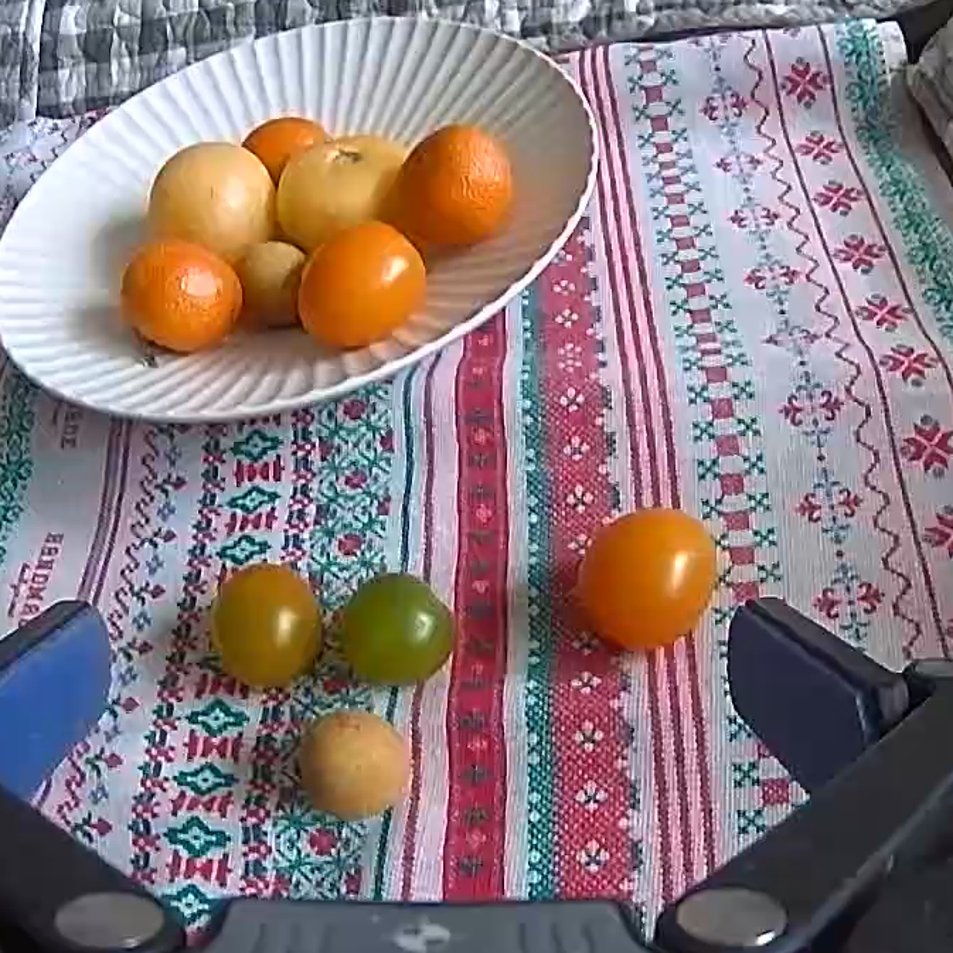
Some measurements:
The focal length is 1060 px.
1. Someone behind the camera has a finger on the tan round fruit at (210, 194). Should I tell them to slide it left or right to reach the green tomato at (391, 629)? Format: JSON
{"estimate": "right"}
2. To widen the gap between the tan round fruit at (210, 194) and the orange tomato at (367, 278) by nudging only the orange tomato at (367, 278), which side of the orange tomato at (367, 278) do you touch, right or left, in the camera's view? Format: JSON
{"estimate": "left"}
